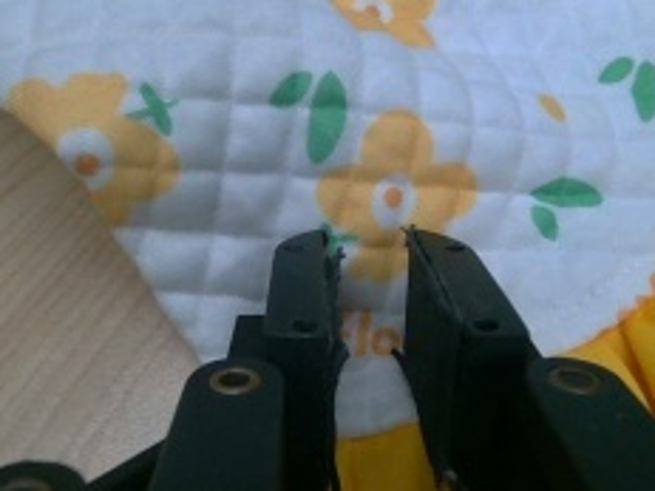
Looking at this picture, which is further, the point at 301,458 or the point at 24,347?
the point at 24,347

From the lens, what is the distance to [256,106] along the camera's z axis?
85 millimetres

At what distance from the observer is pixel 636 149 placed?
11.9cm

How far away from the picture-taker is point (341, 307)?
0.309 feet

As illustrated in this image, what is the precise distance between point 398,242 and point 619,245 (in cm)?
3.8

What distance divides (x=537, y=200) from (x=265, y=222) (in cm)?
4.3

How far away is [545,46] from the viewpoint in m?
0.110

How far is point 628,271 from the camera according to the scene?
0.099m

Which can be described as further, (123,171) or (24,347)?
(24,347)

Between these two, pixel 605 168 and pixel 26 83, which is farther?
pixel 605 168

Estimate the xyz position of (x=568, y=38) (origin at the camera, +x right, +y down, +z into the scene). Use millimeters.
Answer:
(43, -37, 111)

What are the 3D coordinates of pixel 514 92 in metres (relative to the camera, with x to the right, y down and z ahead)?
(0.030, -0.025, 0.100)

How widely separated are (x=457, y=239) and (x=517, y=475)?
36mm

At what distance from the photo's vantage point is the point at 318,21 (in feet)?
0.293

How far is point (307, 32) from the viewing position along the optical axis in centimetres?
8.7

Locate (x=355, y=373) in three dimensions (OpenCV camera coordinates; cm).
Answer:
(0.4, 1.9, 9.3)

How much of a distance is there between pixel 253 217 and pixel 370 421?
0.112ft

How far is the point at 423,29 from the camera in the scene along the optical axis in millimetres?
105

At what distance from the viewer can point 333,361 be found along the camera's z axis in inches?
3.04

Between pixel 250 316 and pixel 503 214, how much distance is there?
1.66 inches
